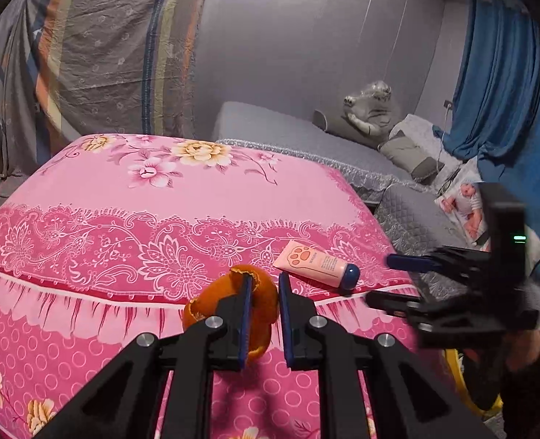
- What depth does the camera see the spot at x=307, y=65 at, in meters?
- 1.531 meters
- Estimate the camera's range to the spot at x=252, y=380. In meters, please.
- 0.150 meters
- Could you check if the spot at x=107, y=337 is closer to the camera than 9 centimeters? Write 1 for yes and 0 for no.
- 0
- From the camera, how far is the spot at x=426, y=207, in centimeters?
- 98.7 centimeters
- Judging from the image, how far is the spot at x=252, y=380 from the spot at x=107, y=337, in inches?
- 5.2 inches
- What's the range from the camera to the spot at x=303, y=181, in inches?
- 17.4 inches
